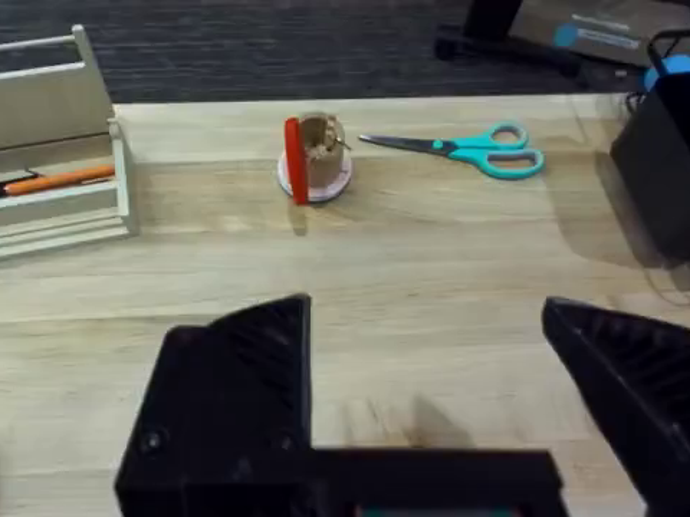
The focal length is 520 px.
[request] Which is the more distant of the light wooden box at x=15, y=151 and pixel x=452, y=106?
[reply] Pixel x=452, y=106 is the more distant one.
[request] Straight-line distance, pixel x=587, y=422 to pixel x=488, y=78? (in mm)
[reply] approx 1602mm
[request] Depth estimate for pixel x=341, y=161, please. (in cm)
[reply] Looks like 54.1cm.
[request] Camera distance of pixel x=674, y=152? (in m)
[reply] Looks like 0.487m.
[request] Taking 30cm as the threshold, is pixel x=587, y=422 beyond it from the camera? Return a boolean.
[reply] true
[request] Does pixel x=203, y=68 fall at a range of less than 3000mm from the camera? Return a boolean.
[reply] true
